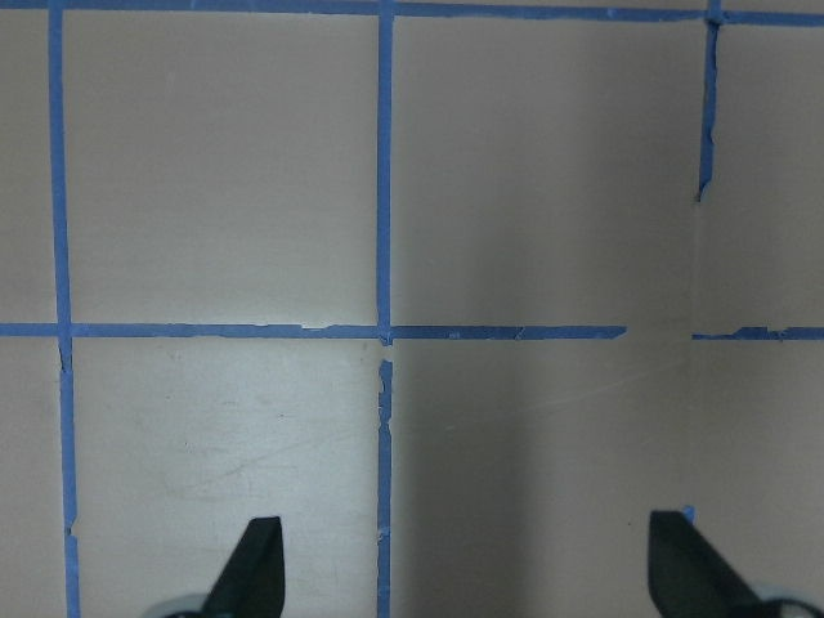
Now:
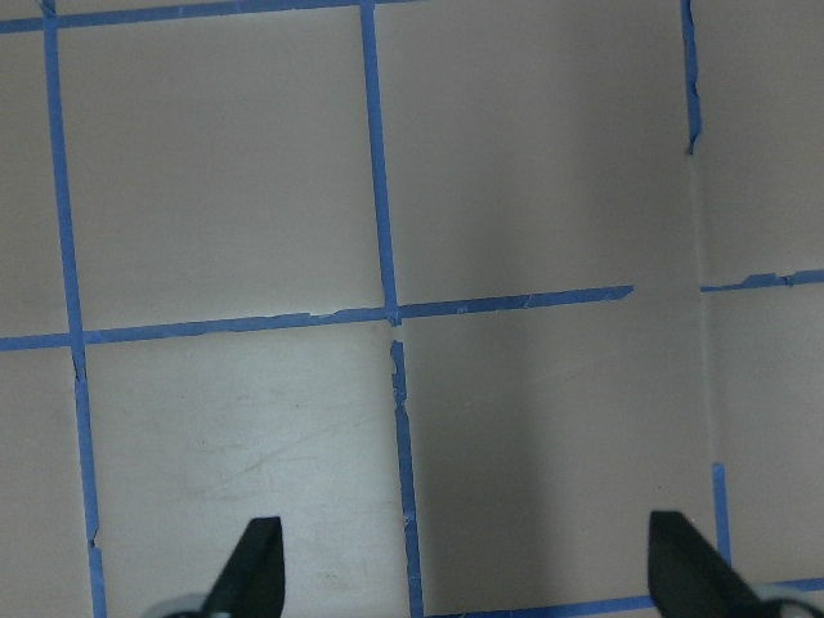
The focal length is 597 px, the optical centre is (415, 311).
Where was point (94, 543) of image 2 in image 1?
[71, 532]
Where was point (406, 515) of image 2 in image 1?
[380, 530]
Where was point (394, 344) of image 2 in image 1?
[384, 363]
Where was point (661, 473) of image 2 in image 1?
[632, 510]
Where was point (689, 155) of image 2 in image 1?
[696, 202]
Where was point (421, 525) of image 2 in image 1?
[394, 541]
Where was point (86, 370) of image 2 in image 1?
[73, 362]
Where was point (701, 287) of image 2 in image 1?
[692, 334]
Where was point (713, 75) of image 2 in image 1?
[731, 122]
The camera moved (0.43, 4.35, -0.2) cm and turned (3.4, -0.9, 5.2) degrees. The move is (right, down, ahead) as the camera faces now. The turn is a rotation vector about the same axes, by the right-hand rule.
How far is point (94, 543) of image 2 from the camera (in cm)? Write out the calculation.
In image 1: (71, 532)
Lens distortion: small
Without the rotation = (71, 532) rotated by (-3.4, 0.9, -5.2) degrees = (98, 602)
Parallax in y = 602 − 543 = 59 px
Pixels from centre = 602 − 311 = 291 px
Depth = (focal length × move down − pixels from centre × move ahead) / parallax = (597 × 4.35 − 291 × (-0.2)) / 59 = (2596.95 − (-58.2)) / 59 = 2655.15 / 59 = 45.0 cm
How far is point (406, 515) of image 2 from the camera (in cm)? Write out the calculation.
In image 1: (380, 530)
Lens distortion: small
Without the rotation = (380, 530) rotated by (-3.4, 0.9, -5.2) degrees = (411, 573)
Parallax in y = 573 − 515 = 58 px
Pixels from centre = 573 − 311 = 262 px
Depth = (focal length × move down − pixels from centre × move ahead) / parallax = (597 × 4.35 − 262 × (-0.2)) / 58 = (2596.95 − (-52.4)) / 58 = 2649.35 / 58 = 45.7 cm
